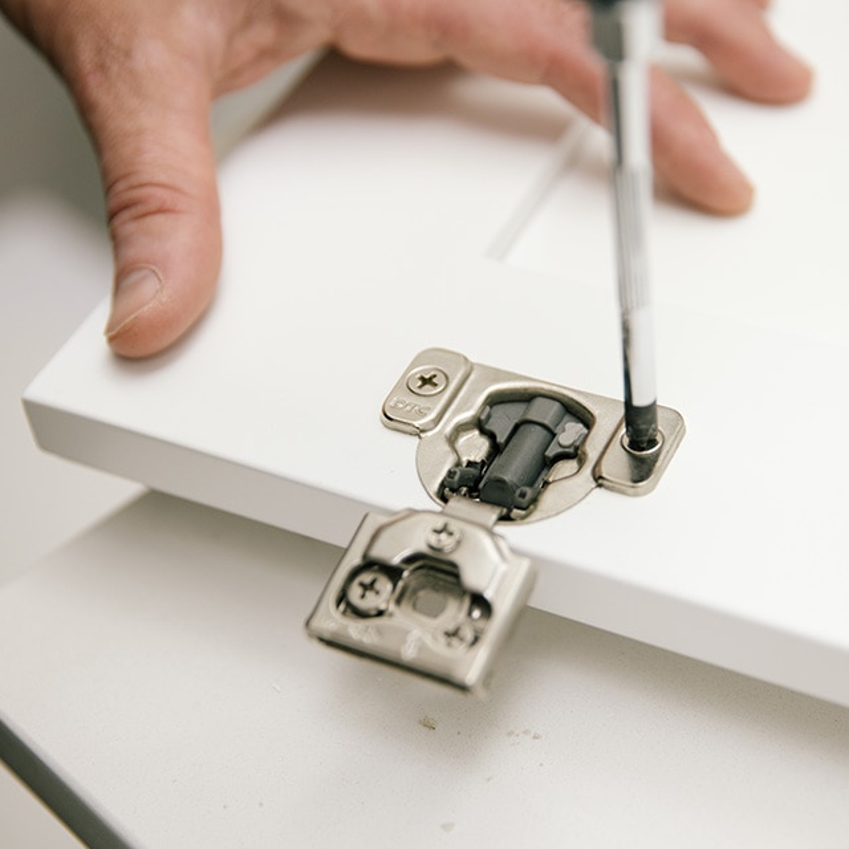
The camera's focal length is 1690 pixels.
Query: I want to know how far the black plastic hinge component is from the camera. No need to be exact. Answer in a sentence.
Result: Along the camera's viewing axis, the black plastic hinge component is 32 centimeters out.
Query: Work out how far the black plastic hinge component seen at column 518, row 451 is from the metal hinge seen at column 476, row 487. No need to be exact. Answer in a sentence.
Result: The metal hinge seen at column 476, row 487 lies at a distance from the black plastic hinge component seen at column 518, row 451 of about 1 centimeter.
